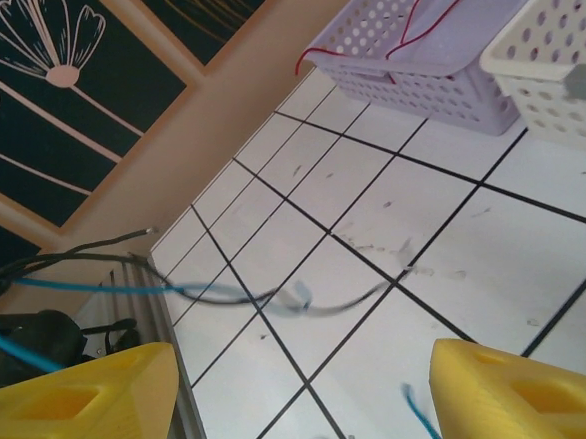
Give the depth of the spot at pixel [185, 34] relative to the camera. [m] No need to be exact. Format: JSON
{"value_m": 0.61}

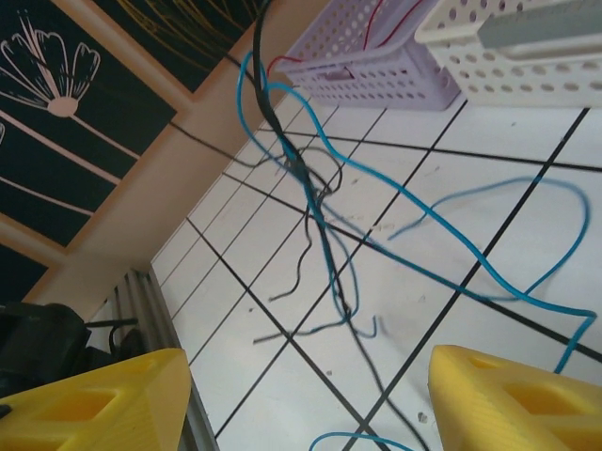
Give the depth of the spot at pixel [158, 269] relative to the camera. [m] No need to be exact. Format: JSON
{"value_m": 0.60}

